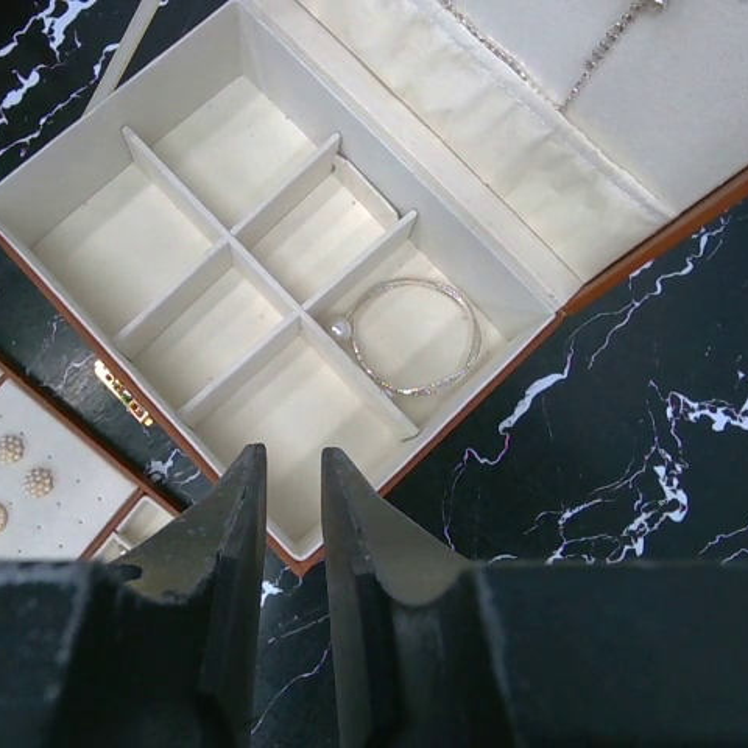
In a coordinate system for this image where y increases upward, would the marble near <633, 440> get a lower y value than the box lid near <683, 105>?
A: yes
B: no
A
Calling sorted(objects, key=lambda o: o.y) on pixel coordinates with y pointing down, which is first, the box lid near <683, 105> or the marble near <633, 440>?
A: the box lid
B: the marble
A
